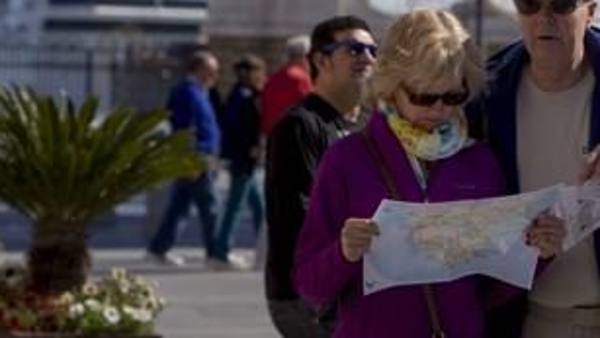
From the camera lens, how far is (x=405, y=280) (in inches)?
215

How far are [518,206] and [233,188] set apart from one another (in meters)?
14.4

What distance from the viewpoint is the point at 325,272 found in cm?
559

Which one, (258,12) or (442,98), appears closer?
(442,98)

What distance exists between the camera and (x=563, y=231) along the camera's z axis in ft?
17.9

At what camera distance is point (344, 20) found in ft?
25.0

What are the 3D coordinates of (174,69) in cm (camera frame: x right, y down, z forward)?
(-217, -173, 4605)

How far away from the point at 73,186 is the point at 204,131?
8.48 meters

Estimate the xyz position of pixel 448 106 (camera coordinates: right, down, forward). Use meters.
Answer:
(0.31, -0.13, 5.55)

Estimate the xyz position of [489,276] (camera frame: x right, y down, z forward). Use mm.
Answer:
(396, 225, 5564)

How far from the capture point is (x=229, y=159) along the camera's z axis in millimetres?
20079

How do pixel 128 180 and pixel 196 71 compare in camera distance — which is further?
pixel 196 71

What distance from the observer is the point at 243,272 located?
65.7ft

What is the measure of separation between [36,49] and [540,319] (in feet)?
136

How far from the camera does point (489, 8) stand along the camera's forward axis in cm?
5003

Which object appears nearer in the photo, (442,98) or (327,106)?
(442,98)

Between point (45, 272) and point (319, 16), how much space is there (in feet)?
132

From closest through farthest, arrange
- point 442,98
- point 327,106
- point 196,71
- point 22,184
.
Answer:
point 442,98 < point 327,106 < point 22,184 < point 196,71

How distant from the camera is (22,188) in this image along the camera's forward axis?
443 inches

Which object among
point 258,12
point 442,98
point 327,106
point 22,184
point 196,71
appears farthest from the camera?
point 258,12

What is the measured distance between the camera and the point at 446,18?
5.62m

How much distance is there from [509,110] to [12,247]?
17667mm

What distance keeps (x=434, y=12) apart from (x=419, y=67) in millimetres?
160
